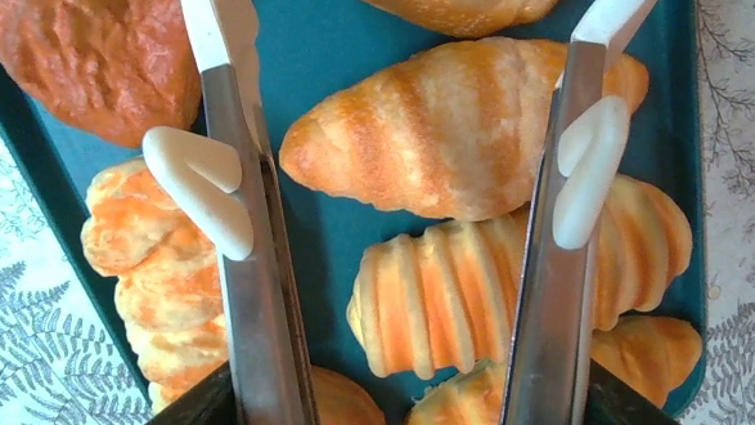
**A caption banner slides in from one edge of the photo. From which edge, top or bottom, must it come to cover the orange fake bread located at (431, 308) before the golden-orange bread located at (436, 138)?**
Bottom.

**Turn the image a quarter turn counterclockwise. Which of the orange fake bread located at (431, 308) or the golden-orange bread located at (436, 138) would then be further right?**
The orange fake bread.

